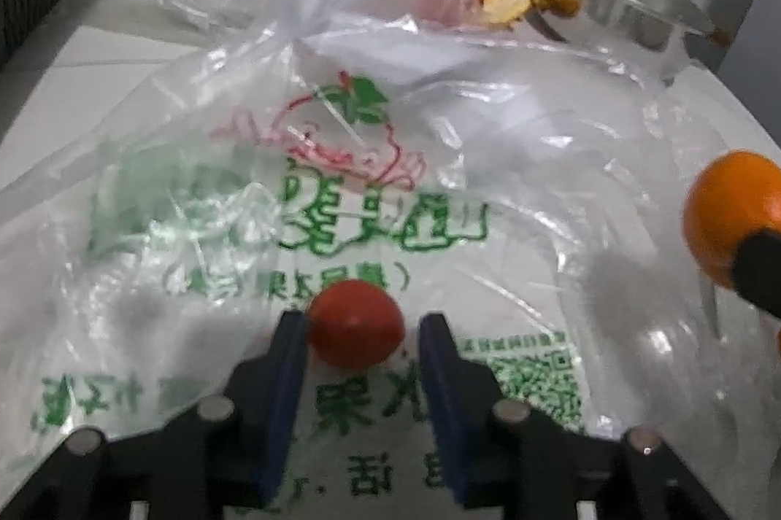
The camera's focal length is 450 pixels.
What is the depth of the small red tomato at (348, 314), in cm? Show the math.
Actual span ~ 2.6 cm
Endpoints: (333, 284), (374, 366)
Span in pixels = sqrt((374 - 333)**2 + (366 - 284)**2) = 92 px
Distance = focal length * actual span / span in pixels = 450 * 2.6 / 92 = 12.7 cm
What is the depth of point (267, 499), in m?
0.067
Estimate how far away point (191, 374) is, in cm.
12.5
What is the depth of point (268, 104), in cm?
15.8
